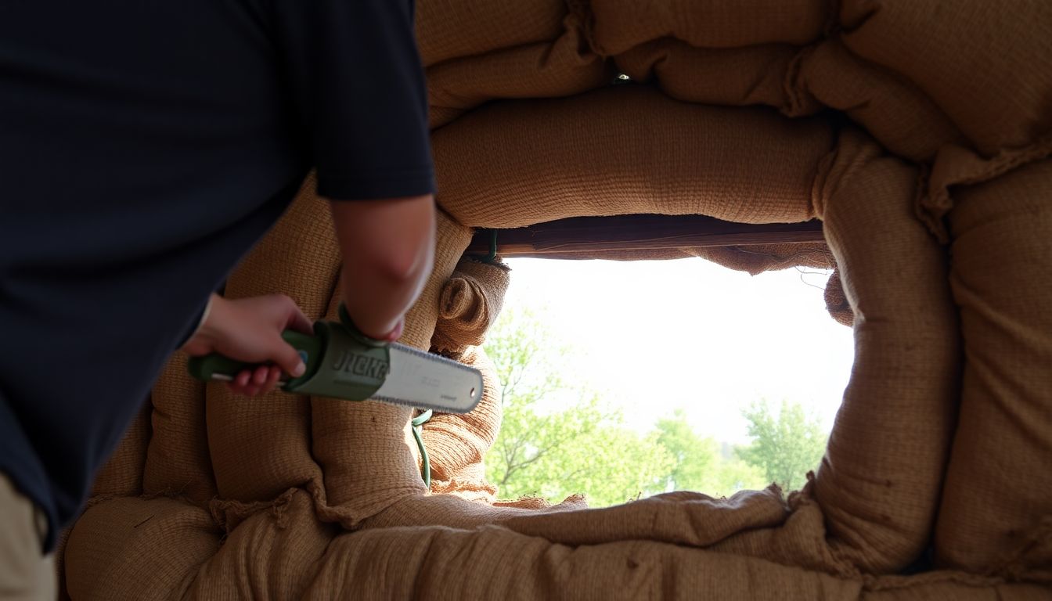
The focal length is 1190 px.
Q: How long does the burlap sandbag at (887, 363) measure from end to end?
A: 0.32 m B: 0.61 m
A: B
Q: checking depth order, the green saw handle at (323, 361) or the wood plank nearer the camera?
A: the wood plank B: the green saw handle
A: B
Q: Distance of the burlap sandbag at (887, 363) relative to the green saw handle at (323, 361)?
A: 0.79 m B: 1.53 m
A: A
Q: How wide is the green saw handle at (323, 361), for grasping purposes?
A: 0.18 m B: 0.09 m C: 0.07 m D: 0.13 m
A: B
Q: is the wood plank thinner than 0.15 m across
A: Yes B: No
A: A
